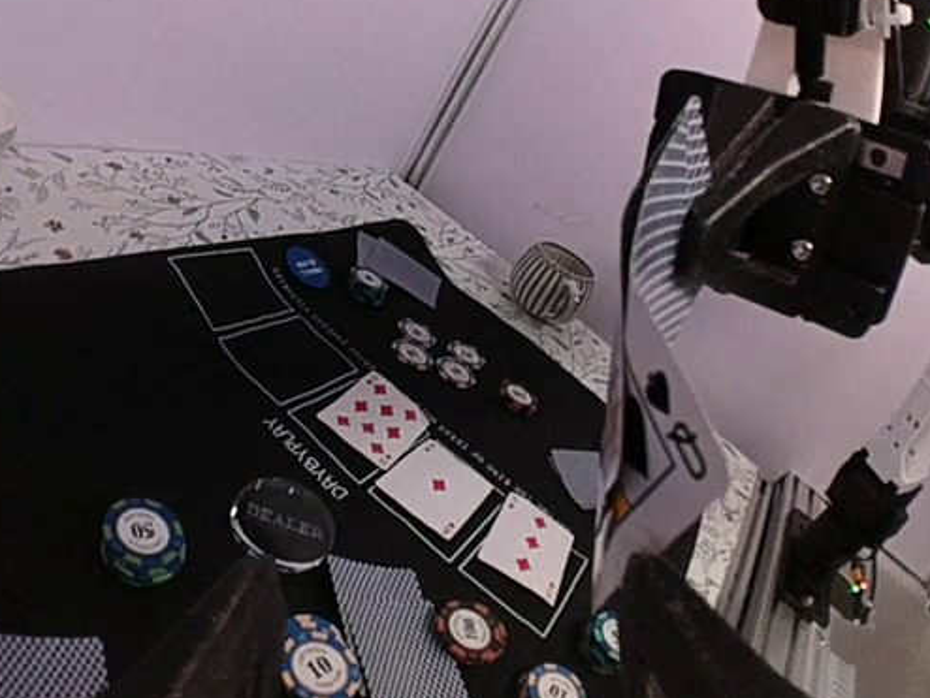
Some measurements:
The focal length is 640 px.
Is the separation between the grey-blue lattice-backed playing card seen at 413,678 and the tool tip below 9.9 cm? Return a boolean.

False

